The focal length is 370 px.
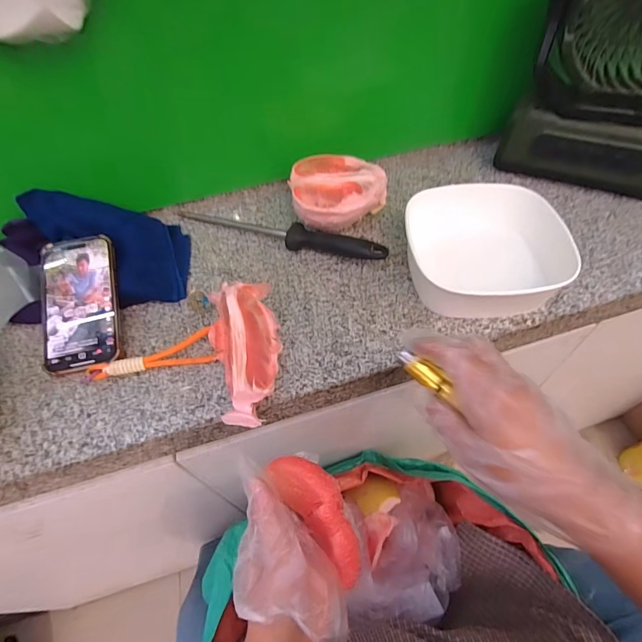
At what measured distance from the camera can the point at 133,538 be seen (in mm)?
1014

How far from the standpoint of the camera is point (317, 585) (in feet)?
0.821

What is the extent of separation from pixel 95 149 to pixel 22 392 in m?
0.521

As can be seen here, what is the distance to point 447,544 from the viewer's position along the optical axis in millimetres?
497

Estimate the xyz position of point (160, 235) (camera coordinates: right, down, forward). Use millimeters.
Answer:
(-200, -107, 464)

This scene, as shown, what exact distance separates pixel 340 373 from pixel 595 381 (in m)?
1.073

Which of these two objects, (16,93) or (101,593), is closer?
(16,93)

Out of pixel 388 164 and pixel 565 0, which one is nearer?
pixel 565 0

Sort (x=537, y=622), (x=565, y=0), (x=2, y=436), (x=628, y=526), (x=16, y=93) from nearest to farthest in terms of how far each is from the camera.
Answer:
(x=628, y=526) → (x=2, y=436) → (x=565, y=0) → (x=537, y=622) → (x=16, y=93)

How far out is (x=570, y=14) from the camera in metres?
0.388

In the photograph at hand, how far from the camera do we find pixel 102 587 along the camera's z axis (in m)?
0.943

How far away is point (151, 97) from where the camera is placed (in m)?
0.749

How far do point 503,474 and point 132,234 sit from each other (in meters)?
0.450

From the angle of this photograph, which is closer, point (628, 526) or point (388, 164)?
point (628, 526)

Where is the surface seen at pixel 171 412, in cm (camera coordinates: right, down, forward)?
(-14.1, 8.6, 35.2)

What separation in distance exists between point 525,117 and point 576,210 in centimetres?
13.7

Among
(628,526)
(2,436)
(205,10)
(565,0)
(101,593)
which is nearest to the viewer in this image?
(628,526)

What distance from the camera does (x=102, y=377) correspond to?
368 millimetres

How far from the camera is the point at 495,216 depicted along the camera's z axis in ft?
1.402

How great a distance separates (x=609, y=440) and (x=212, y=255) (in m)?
1.258

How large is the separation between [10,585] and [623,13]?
1356 millimetres

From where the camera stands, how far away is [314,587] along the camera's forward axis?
0.817ft

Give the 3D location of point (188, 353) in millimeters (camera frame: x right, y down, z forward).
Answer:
(-138, 34, 388)
